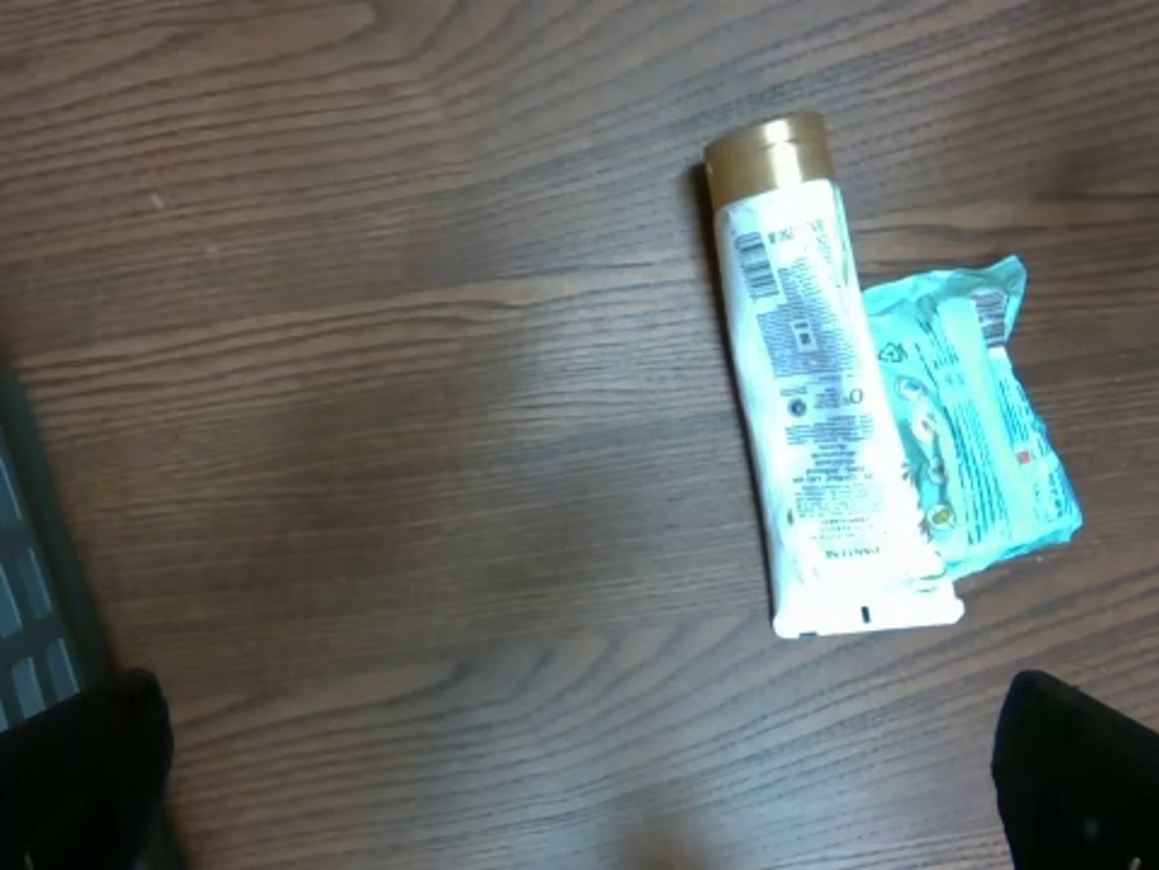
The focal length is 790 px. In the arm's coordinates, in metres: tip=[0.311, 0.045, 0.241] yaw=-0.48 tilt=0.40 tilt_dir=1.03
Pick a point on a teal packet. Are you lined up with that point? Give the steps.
Teal packet: pixel (986, 470)
Where the gripper would land: (550, 482)
Offset right in the image ≈ 0.178 m
Offset up in the image ≈ 0.009 m
Image right, in the arm's axes = (cos(yaw), sin(yaw)) = (cos(-0.48), sin(-0.48)) = (0.887, -0.462)
Image up, in the arm's axes = (-sin(yaw), cos(yaw)) = (0.462, 0.887)
Move = offset right · image right + offset up · image up = 0.178 · (0.887, -0.462) + 0.009 · (0.462, 0.887) = (0.162, -0.074) m
New position = tip + move = (0.311, 0.045) + (0.162, -0.074) = (0.473, -0.029) m
Length of the move = √(0.162² + (-0.074)²) = 0.178 m
Lined up (within 0.02 m)? 0.178 ≥ 0.02, so no
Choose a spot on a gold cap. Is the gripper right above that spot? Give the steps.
Gold cap: pixel (766, 155)
Where the gripper would land: (550, 482)
Offset right in the image ≈ 0.080 m
Offset up in the image ≈ 0.128 m
Image right, in the arm's axes = (cos(yaw), sin(yaw)) = (cos(-0.48), sin(-0.48)) = (0.887, -0.462)
Image up, in the arm's axes = (-sin(yaw), cos(yaw)) = (0.462, 0.887)
Move = offset right · image right + offset up · image up = 0.080 · (0.887, -0.462) + 0.128 · (0.462, 0.887) = (0.130, 0.077) m
New position = tip + move = (0.311, 0.045) + (0.130, 0.077) = (0.441, 0.122) m
Length of the move = √(0.130² + 0.077²) = 0.151 m
Lined up (within 0.02 m)? 0.151 ≥ 0.02, so no
